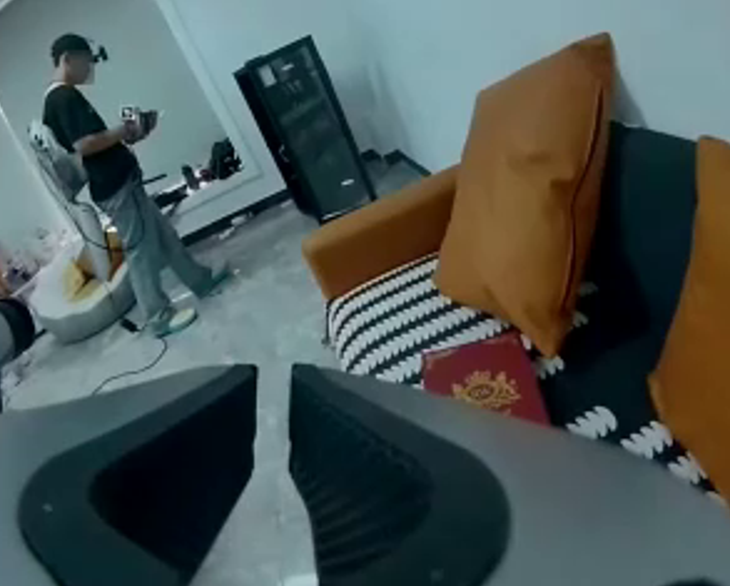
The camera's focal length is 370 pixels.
<question>From the camera, how far is the spot at pixel 282,163?</question>
<answer>7.1 ft</answer>
<question>Compute the norm of the vector from the spot at pixel 282,163 to the spot at pixel 85,365.</question>
<answer>5.7 ft</answer>
<question>What's nearer the camera in this picture, the spot at pixel 407,58 or the spot at pixel 128,71?</question>
<answer>the spot at pixel 407,58</answer>
<question>Report the depth value at the spot at pixel 18,48.</question>
<answer>5.4 ft</answer>
<question>How far are the spot at pixel 18,48 and the spot at pixel 128,71 from each other?</question>
<answer>3.3 ft</answer>
<question>Calculate the distance from the spot at pixel 297,190 to the spot at pixel 302,235.</question>
<answer>0.9 ft</answer>
